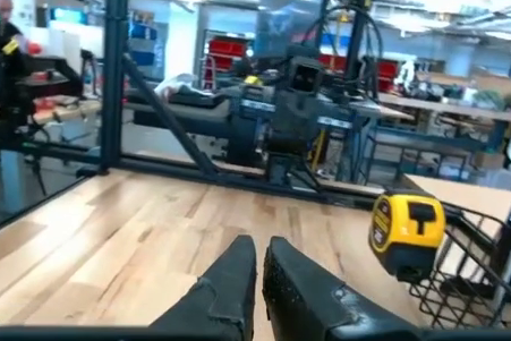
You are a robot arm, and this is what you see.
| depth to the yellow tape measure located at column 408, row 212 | 368 millimeters |
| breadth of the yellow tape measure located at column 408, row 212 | 72 millimeters |
